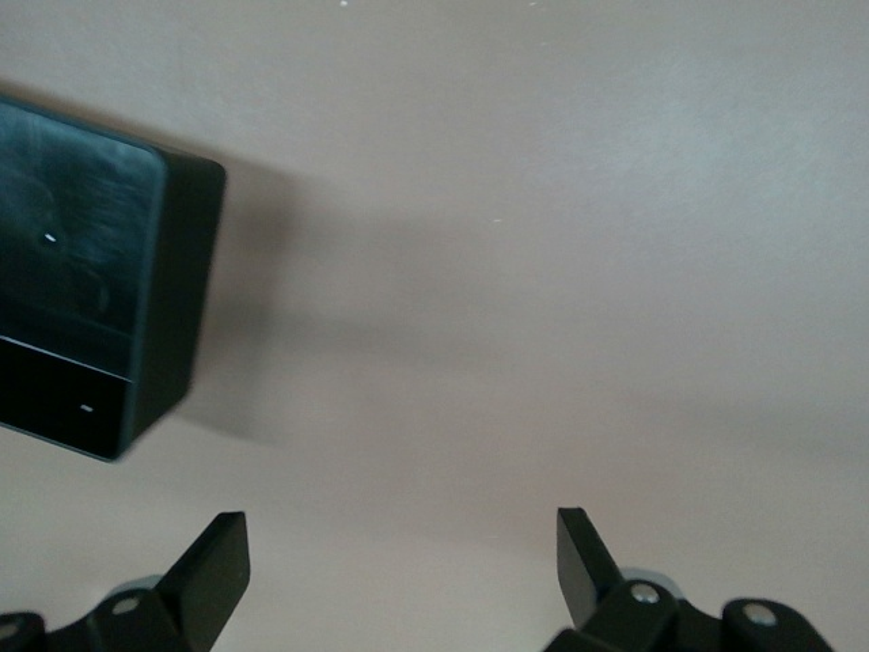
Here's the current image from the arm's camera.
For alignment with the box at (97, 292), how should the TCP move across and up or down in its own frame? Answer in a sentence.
Aligning the claw with the box at (97, 292) in the gripper frame takes 11.2 in left and 2.2 in up.
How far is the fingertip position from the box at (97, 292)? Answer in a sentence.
Measured from the fingertips, the box at (97, 292) is 16.5 in away.
